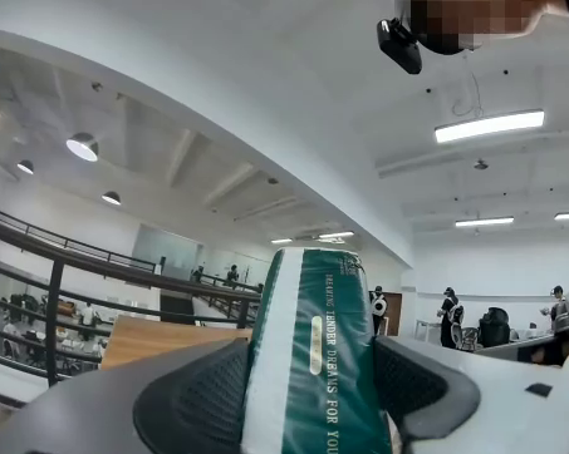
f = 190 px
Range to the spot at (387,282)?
480 centimeters
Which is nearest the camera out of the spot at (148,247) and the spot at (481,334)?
The spot at (481,334)
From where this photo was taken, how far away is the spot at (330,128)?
243 centimeters
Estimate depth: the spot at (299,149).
197 centimeters
